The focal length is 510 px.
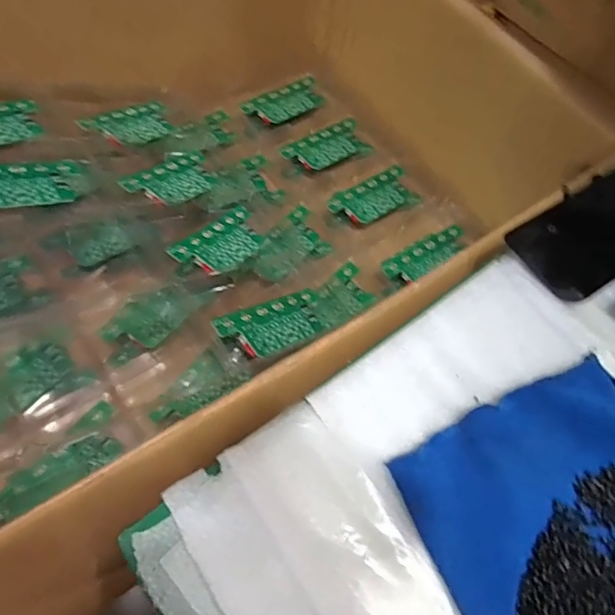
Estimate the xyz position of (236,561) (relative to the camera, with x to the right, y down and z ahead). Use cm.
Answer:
(-3.3, 11.7, 23.5)

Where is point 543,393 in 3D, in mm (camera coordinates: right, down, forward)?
(129, 47, 279)

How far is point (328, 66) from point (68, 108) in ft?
1.226

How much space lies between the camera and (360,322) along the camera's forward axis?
0.345 metres

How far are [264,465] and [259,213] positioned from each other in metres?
0.422

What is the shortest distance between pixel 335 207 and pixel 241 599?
19.50 inches

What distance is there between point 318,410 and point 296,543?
0.066 meters

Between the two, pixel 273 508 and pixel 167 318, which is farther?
pixel 167 318

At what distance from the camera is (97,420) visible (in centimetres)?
49.6

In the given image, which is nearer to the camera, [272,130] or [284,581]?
[284,581]

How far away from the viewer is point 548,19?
1.122 metres

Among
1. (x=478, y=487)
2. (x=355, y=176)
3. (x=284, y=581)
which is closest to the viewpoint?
(x=284, y=581)

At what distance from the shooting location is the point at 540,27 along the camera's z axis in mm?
1138

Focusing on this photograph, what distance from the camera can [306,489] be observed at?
254mm

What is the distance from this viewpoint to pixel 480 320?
312 millimetres

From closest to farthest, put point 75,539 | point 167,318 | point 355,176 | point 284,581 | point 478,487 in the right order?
point 284,581 < point 478,487 < point 75,539 < point 167,318 < point 355,176

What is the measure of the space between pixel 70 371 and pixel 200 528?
1.110ft

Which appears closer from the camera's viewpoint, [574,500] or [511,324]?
[574,500]

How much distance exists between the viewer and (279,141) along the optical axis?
2.330 feet

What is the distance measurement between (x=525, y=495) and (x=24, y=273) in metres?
0.539

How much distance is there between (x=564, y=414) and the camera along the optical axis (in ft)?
0.900

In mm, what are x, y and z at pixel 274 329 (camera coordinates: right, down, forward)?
(-31, 21, 483)

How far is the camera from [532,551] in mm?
252
